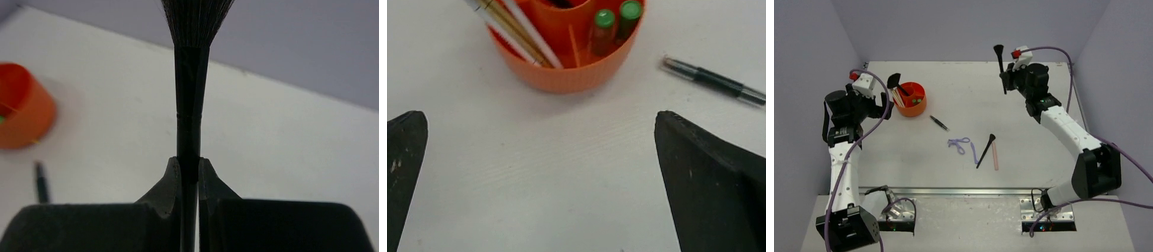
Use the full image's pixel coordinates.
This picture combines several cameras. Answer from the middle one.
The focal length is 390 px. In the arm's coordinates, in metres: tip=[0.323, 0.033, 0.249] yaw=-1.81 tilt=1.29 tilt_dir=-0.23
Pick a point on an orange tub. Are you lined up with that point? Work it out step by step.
Orange tub: at (567, 70)
Spot straight below the gripper: (561, 194)
Offset right in the picture ≈ 0.009 m
Offset up in the picture ≈ 0.088 m
Picture right, in the arm's axes = (cos(yaw), sin(yaw)) = (cos(-1.81), sin(-1.81)) = (-0.237, -0.972)
Picture up, in the arm's axes = (-sin(yaw), cos(yaw)) = (0.972, -0.237)
Move = offset right × picture right + offset up × picture up = 0.009 × (-0.237, -0.972) + 0.088 × (0.972, -0.237) = (0.083, -0.030) m
Target = tip + move = (0.323, 0.033) + (0.083, -0.030) = (0.406, 0.003) m
Length of the move = √(0.083² + (-0.030)²) = 0.088 m
Lined up (within 0.02 m)? 0.088 ≥ 0.02, so no
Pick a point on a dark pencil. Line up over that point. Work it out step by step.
Dark pencil: at (720, 82)
Spot straight below the gripper: (561, 194)
Offset right in the picture ≈ 0.167 m
Offset up in the picture ≈ 0.106 m
Picture right, in the arm's axes = (cos(yaw), sin(yaw)) = (cos(-1.81), sin(-1.81)) = (-0.237, -0.972)
Picture up, in the arm's axes = (-sin(yaw), cos(yaw)) = (0.972, -0.237)
Move = offset right × picture right + offset up × picture up = 0.167 × (-0.237, -0.972) + 0.106 × (0.972, -0.237) = (0.063, -0.187) m
Target = tip + move = (0.323, 0.033) + (0.063, -0.187) = (0.386, -0.154) m
Length of the move = √(0.063² + (-0.187)²) = 0.197 m
Already lined up (within 0.02 m)? 0.197 ≥ 0.02, so no
